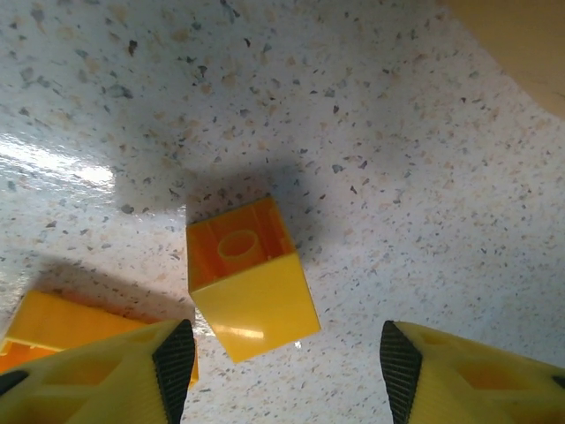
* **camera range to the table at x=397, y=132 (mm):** 118
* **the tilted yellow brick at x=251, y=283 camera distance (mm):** 96
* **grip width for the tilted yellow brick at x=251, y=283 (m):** 0.03
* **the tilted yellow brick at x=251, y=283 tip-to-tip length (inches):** 2
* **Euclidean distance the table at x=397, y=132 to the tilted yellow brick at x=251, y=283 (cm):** 7
